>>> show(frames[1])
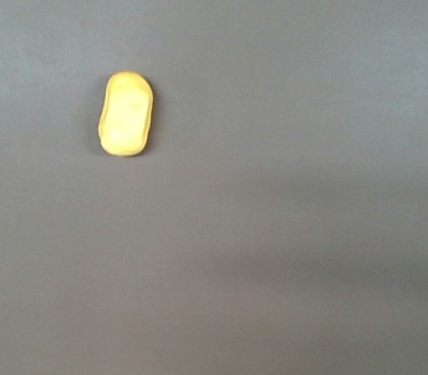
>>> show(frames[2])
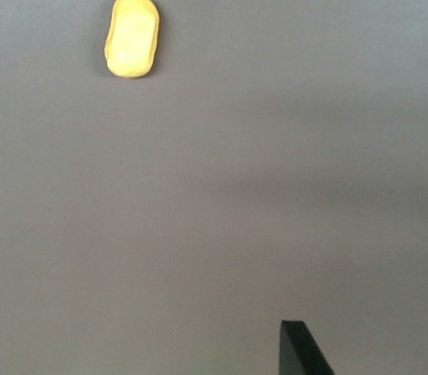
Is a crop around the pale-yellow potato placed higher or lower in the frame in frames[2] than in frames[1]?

higher

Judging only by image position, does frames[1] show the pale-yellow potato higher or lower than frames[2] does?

lower

